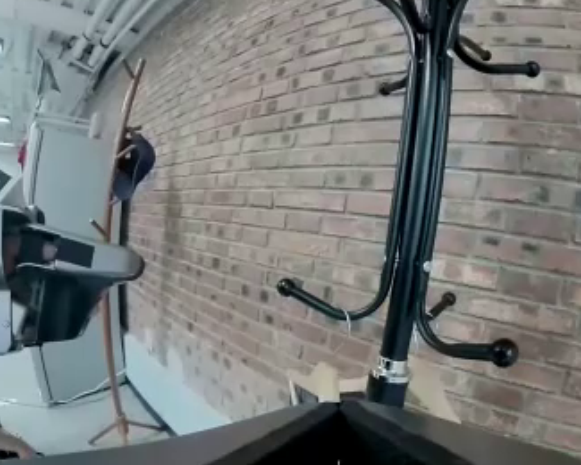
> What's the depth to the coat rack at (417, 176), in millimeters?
~266 mm
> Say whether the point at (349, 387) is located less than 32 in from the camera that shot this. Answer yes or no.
yes
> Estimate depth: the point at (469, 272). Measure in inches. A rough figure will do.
~18 in
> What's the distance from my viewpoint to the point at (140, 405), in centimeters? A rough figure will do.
~140 cm
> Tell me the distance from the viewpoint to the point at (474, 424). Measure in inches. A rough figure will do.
~16 in
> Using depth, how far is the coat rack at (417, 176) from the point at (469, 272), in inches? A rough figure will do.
~13 in
